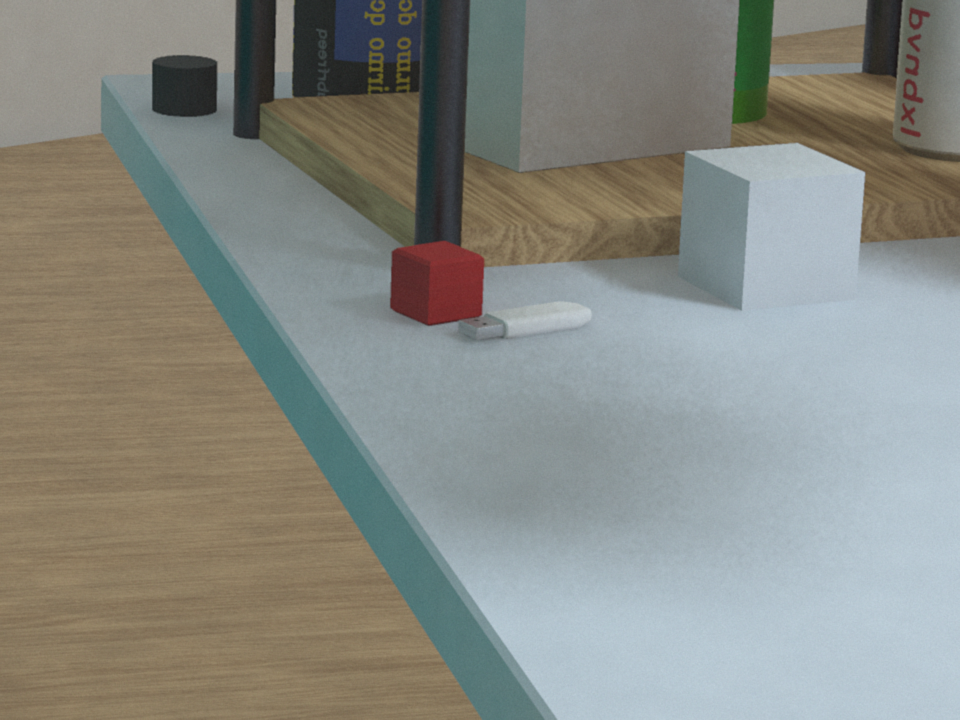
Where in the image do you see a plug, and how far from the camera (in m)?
(526, 321), 1.219 m

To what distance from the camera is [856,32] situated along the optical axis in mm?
5162

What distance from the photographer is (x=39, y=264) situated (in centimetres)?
370.1

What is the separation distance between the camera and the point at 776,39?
16.683ft

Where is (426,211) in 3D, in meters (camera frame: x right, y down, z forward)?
(-0.021, -0.057, 1.290)

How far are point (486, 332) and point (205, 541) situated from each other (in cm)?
168.4

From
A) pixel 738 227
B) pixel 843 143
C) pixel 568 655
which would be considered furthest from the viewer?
pixel 843 143

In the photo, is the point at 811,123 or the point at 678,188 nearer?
the point at 678,188

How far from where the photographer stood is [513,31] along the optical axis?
138.3 centimetres

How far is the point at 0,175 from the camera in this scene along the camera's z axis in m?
4.083

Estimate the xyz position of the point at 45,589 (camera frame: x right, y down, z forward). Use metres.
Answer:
(-0.356, 0.188, 2.746)

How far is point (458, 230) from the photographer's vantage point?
129.5 centimetres

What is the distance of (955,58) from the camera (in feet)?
4.688

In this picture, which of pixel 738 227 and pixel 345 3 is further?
pixel 345 3

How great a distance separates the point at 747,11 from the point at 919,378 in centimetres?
33.9

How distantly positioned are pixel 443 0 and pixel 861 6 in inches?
158.18

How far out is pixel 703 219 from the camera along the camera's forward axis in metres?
1.287

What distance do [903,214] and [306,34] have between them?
0.322 metres

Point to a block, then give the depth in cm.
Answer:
(437,283), 122.5 cm
